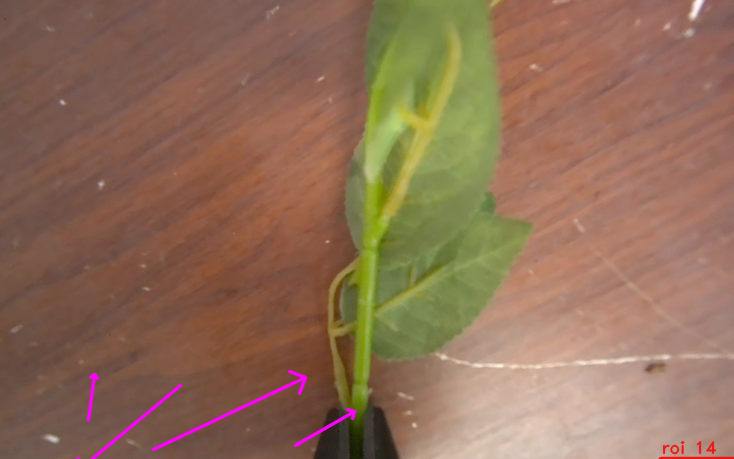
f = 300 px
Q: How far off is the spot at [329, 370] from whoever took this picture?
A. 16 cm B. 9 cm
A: B.
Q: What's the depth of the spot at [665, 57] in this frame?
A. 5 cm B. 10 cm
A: B.
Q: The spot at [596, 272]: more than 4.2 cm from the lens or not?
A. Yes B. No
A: A.
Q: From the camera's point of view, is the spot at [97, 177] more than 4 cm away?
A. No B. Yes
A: B.
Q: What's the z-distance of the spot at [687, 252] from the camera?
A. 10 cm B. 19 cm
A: A.
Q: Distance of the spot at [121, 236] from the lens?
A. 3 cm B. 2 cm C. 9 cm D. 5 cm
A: C.
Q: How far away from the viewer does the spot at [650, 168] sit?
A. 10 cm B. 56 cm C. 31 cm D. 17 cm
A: A.
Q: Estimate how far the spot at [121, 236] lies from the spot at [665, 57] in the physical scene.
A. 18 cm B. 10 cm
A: A.
